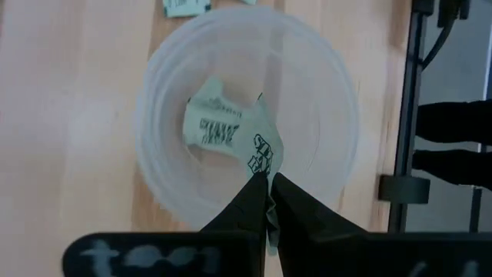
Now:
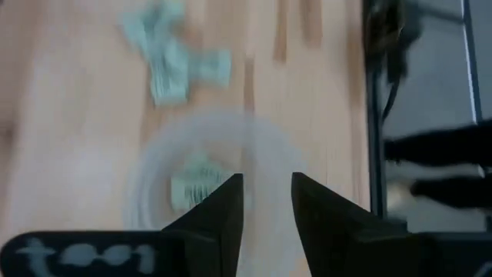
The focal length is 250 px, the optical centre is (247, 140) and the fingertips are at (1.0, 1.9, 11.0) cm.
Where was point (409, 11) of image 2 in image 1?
out of view
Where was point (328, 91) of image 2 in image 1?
[367, 30]
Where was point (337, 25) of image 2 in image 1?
out of view
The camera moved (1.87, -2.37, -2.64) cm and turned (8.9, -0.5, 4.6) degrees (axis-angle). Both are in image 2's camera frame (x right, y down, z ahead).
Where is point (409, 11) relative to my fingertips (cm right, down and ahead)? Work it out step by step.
In image 1: out of view, so can't triangulate
Depth by eye ≈ 25.6 cm
Right of the camera ≈ 16.8 cm
Down from the camera ≈ -13.5 cm
Offset = (right, down, depth) - fingertips = (16.8, -13.5, 25.6) - (1.0, 1.9, 11.0) = (15.8, -15.4, 14.6) cm
If I closed now, would that point be between the fingertips? no
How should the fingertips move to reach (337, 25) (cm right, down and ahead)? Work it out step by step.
In image 1: out of view, so can't triangulate
Depth by eye ≈ 29.8 cm
Right of the camera ≈ 10.8 cm
Down from the camera ≈ -13.9 cm
Offset = (right, down, depth) - fingertips = (10.8, -13.9, 29.8) - (1.0, 1.9, 11.0) = (9.8, -15.8, 18.8) cm
If I closed now, would that point be between the fingertips? no
